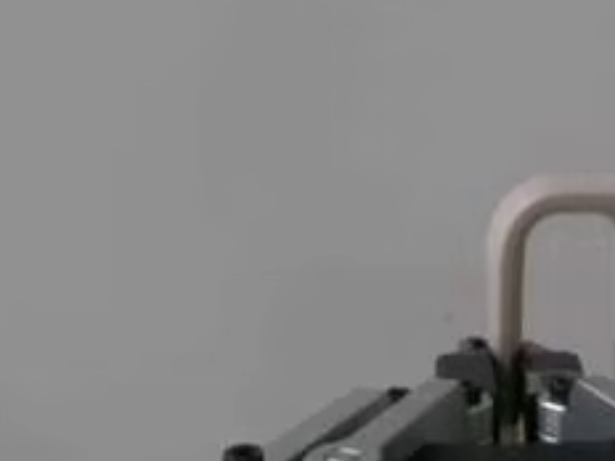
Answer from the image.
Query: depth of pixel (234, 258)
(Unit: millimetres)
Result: 542 mm
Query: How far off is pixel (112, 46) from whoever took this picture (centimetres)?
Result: 52.8 cm
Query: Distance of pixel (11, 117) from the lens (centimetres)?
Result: 54.5 cm
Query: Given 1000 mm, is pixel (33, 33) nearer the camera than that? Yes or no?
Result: Yes
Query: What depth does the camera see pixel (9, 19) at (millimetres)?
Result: 533 mm
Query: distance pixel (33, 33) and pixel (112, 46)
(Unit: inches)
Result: 1.8 in
